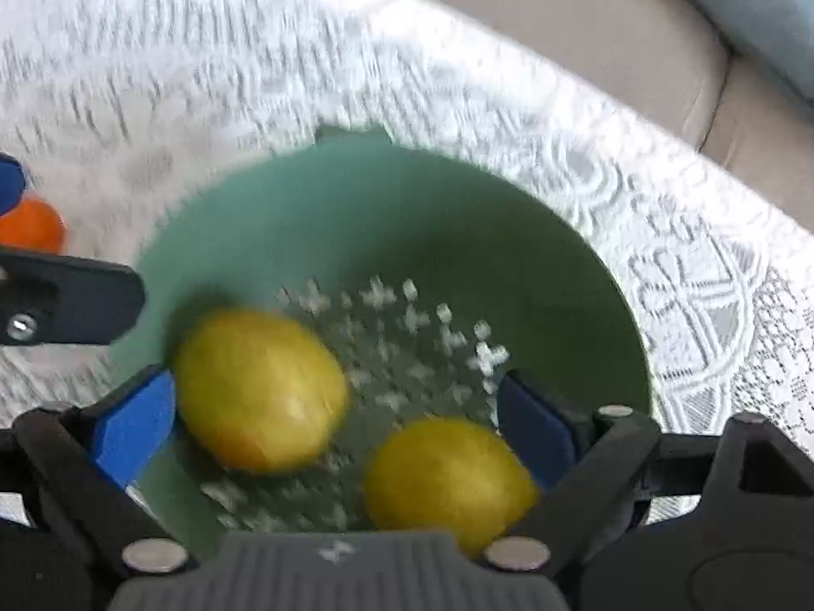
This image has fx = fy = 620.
Relative to the green strainer bowl at (436,275), the yellow fruit at (262,391) is on the left in the image.
For the yellow fruit at (262,391) versus the green strainer bowl at (436,275) in the camera frame, the vertical direction is down.
